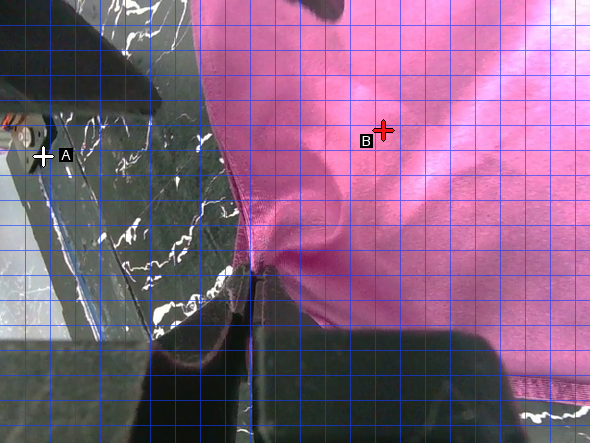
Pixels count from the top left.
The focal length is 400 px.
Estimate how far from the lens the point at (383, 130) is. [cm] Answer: 17.1
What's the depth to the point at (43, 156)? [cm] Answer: 37.1
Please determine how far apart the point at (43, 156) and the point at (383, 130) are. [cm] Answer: 34.4
